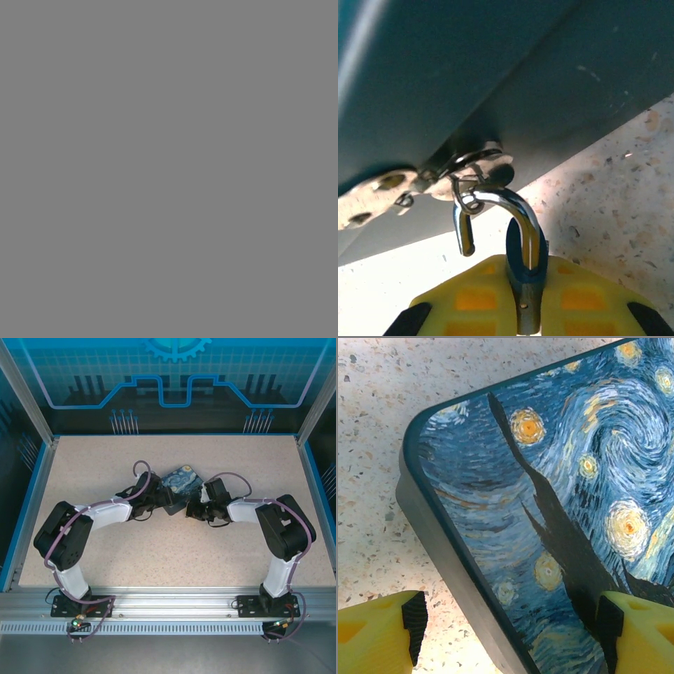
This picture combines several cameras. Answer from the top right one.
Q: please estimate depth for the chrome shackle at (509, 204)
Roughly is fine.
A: 7 centimeters
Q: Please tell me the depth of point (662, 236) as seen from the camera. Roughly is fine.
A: 7 centimeters
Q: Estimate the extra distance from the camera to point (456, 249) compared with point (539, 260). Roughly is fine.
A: 7 centimeters
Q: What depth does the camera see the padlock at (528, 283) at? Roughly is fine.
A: 7 centimeters
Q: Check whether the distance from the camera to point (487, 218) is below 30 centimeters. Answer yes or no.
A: yes
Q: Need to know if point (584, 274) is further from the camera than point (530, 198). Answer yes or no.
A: no
